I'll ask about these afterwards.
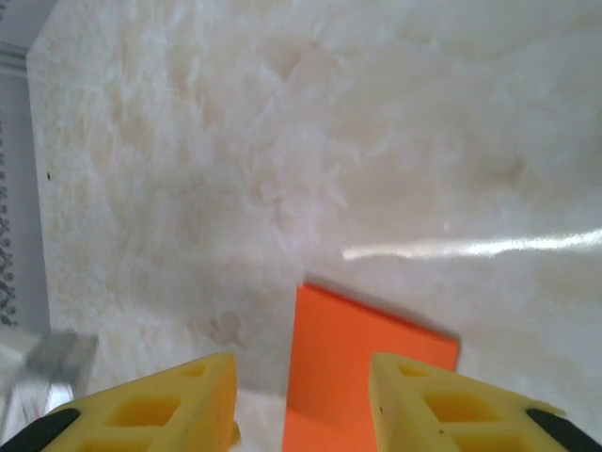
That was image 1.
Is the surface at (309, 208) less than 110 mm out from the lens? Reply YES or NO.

NO

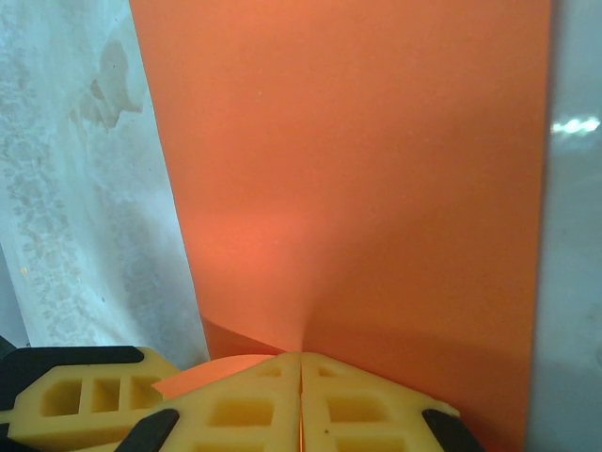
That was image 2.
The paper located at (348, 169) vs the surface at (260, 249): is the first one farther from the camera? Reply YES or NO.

NO

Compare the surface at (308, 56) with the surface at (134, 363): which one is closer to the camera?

the surface at (308, 56)

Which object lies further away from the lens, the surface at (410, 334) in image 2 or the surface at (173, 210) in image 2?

the surface at (173, 210) in image 2

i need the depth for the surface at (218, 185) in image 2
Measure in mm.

approx. 102 mm

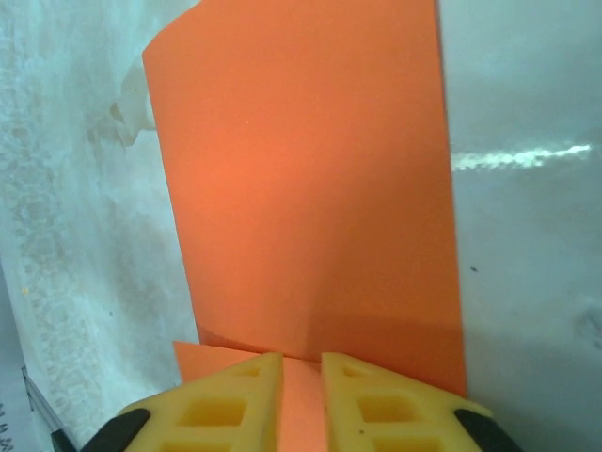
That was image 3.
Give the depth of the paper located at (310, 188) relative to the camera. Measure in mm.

approx. 92 mm

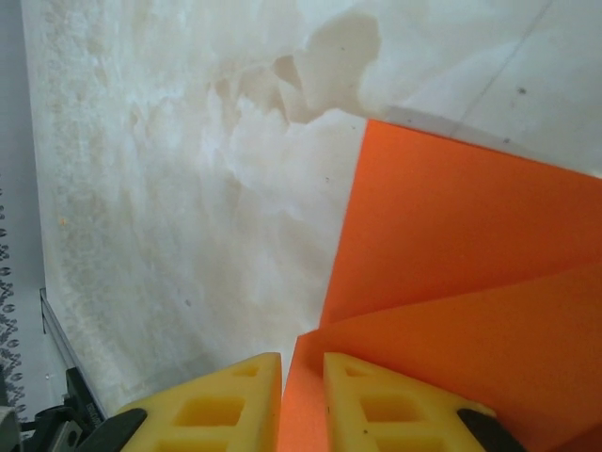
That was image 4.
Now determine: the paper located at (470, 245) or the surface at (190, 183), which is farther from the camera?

the surface at (190, 183)

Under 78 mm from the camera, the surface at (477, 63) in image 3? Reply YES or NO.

YES

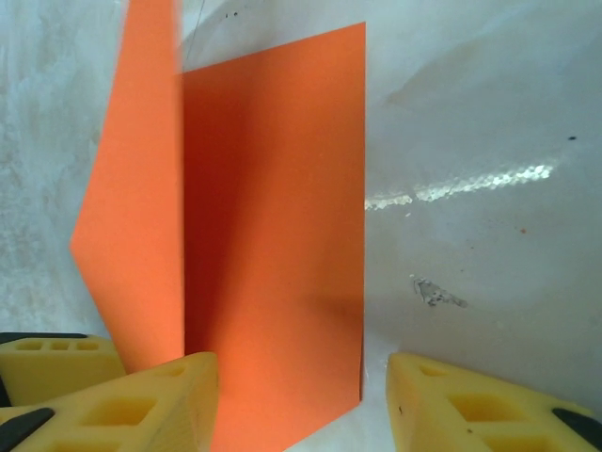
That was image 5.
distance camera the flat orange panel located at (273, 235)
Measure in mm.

approx. 113 mm

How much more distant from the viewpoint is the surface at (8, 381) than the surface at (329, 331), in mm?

approx. 44 mm

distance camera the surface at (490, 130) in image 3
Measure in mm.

approx. 62 mm

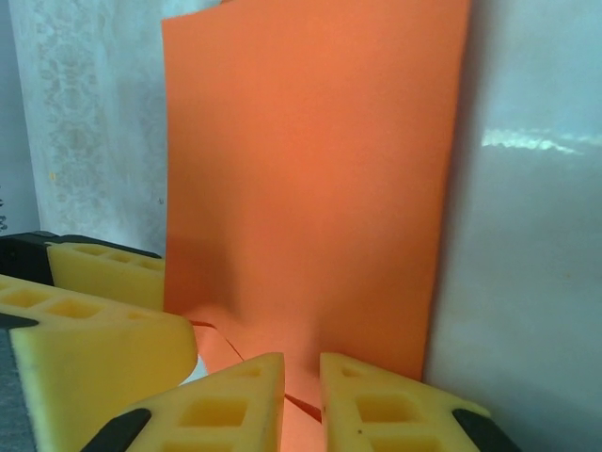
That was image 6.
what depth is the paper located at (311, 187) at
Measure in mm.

approx. 87 mm

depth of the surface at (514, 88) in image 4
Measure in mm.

approx. 70 mm

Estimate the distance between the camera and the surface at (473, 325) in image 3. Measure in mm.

approx. 70 mm

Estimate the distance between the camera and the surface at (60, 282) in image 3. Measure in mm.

approx. 289 mm

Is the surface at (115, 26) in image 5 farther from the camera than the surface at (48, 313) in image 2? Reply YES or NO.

NO

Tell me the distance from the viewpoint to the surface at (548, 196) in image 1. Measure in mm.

approx. 142 mm

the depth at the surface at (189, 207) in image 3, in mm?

approx. 133 mm

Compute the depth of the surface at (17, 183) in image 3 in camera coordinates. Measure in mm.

approx. 333 mm

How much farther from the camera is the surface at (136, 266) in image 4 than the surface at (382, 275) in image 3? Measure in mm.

149 mm

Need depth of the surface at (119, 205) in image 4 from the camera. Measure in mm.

approx. 243 mm

